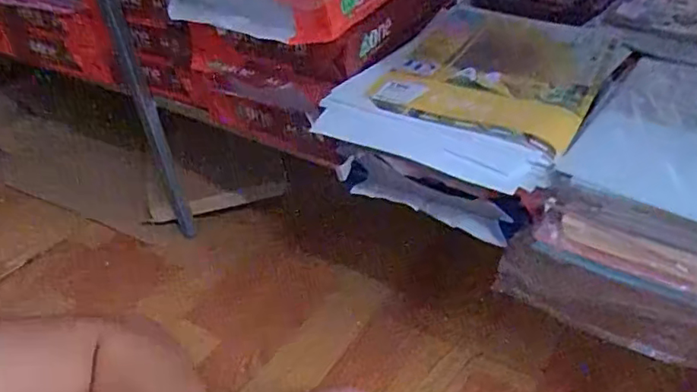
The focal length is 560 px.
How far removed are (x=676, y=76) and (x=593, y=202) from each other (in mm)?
268

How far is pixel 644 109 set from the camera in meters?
0.583

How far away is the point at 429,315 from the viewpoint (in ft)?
2.627

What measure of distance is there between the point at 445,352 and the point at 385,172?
1.017 feet

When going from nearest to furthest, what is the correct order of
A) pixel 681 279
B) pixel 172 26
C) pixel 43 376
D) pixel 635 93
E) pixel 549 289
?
1. pixel 43 376
2. pixel 681 279
3. pixel 549 289
4. pixel 635 93
5. pixel 172 26

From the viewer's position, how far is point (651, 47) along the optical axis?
0.666 meters

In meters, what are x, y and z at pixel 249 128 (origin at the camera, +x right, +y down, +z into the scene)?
(-0.126, -0.086, 0.739)

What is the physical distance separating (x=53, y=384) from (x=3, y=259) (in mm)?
774

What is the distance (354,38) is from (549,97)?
208 millimetres

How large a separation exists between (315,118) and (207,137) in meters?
0.290

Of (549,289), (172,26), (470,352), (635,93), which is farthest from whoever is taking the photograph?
(470,352)

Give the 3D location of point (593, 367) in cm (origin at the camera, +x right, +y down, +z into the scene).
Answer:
(30.6, 21.4, 68.3)

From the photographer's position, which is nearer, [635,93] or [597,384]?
[635,93]

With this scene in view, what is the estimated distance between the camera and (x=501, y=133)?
0.507 meters

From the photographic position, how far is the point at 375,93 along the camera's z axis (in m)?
0.579

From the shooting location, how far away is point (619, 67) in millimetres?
636

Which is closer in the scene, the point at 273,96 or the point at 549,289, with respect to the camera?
the point at 549,289

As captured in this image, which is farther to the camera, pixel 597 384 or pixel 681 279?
pixel 597 384

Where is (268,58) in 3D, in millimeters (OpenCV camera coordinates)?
(-85, -148, 628)

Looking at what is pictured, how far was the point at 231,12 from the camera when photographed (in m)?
0.634

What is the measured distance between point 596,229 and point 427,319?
1.218ft

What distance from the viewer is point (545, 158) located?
491 mm

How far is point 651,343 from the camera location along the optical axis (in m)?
0.470
